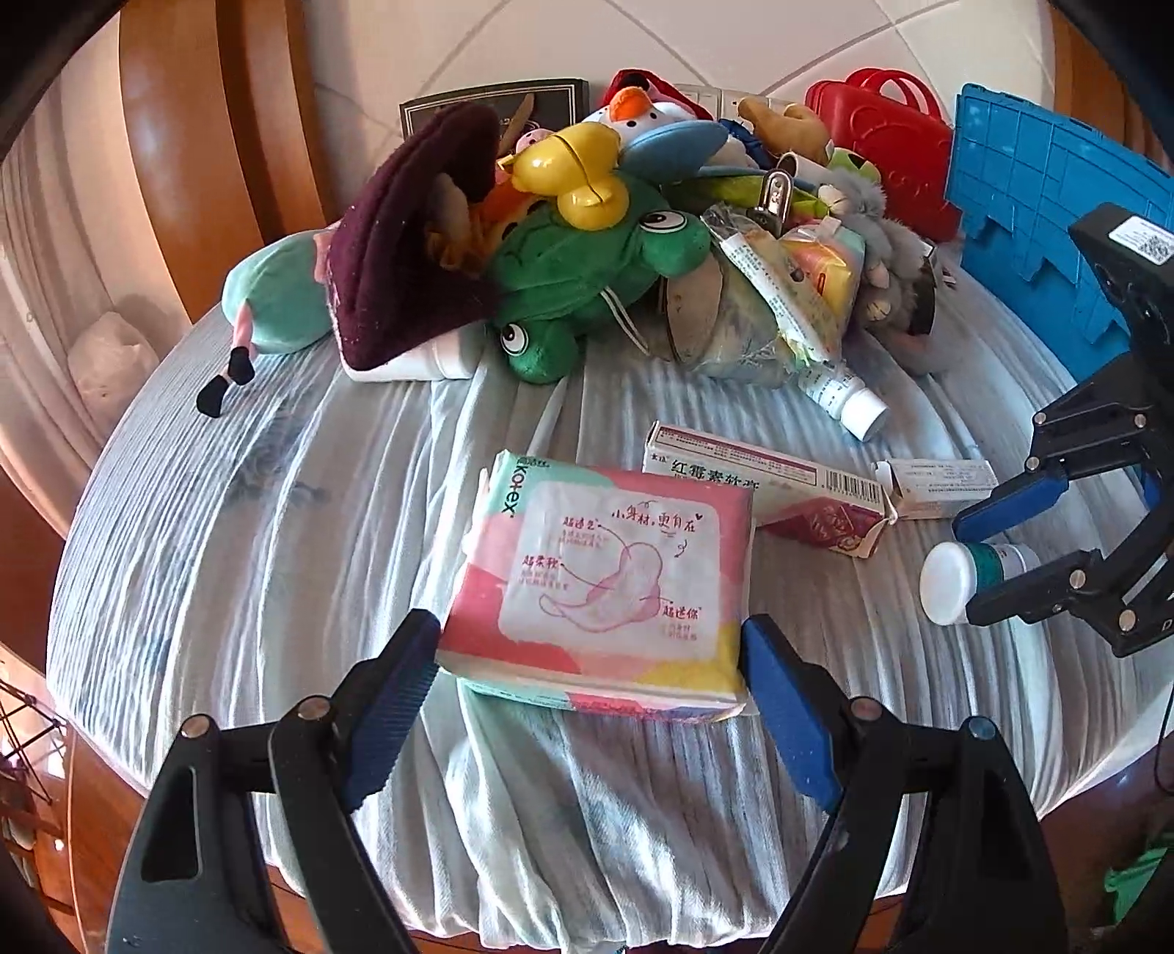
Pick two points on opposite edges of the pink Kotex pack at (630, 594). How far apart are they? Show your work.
Physical size ≈ 7.6 cm
Edges: (463, 570), (745, 611)
Size in pixels = √((745 - 463)² + (611 - 570)²) = 285 px
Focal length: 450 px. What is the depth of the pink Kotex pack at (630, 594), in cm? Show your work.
Depth = focal length × physical size / size in pixels = 450 × 7.6 / 285 = 12.0 cm
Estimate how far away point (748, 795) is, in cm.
10.9
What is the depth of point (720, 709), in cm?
9.9
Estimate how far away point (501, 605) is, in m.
0.112
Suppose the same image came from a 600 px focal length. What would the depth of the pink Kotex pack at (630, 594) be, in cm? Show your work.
Depth = focal length × physical size / size in pixels = 600 × 7.6 / 285 = 16.0 cm
